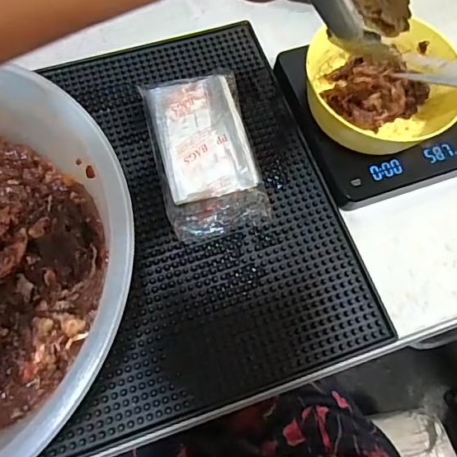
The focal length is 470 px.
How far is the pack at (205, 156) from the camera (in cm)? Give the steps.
Edges: (185, 79), (225, 235)
Physical span: about 12.8 cm
Span in pixels = sqrt((225 - 185)^2 + (235 - 79)^2) = 161 px
Depth = focal length * physical span / span in pixels = 470 * 12.8 / 161 = 37.4 cm
